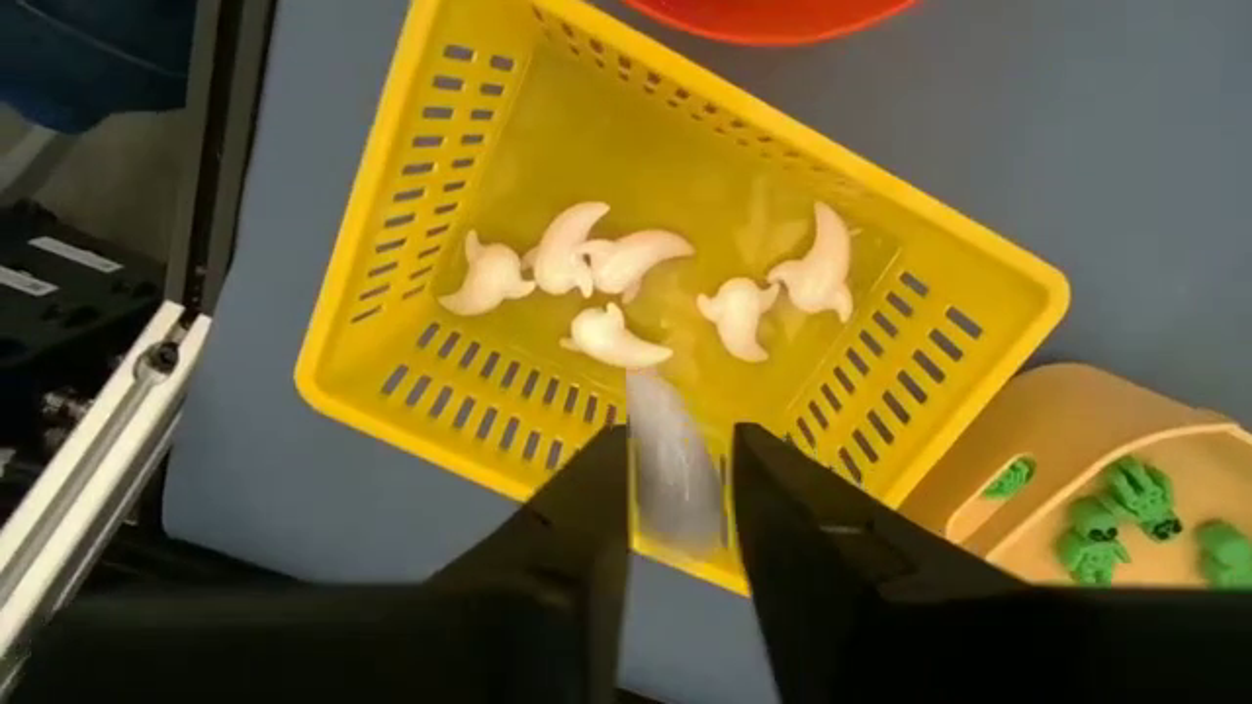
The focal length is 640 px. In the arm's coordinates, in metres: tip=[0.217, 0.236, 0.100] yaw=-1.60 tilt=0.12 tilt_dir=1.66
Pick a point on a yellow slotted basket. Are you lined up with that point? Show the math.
Yellow slotted basket: pixel (423, 216)
Where the gripper would land: (695, 298)
Error right in the image ≈ -0.072 m
Error up in the image ≈ 0.029 m
Image right, in the arm's axes = (cos(yaw), sin(yaw)) = (cos(-1.60), sin(-1.60)) = (-0.029, -1.000)
Image up, in the arm's axes = (-sin(yaw), cos(yaw)) = (1.000, -0.029)
Move = error right · image right + error up · image up = -0.072 · (-0.029, -1.000) + 0.029 · (1.000, -0.029) = (0.031, 0.071) m
Target = tip + move = (0.217, 0.236) + (0.031, 0.071) = (0.248, 0.307) m
Distance to move = √(0.031² + 0.071²) = 0.077 m
Lined up (within 0.02 m)? 0.077 ≥ 0.02, so no
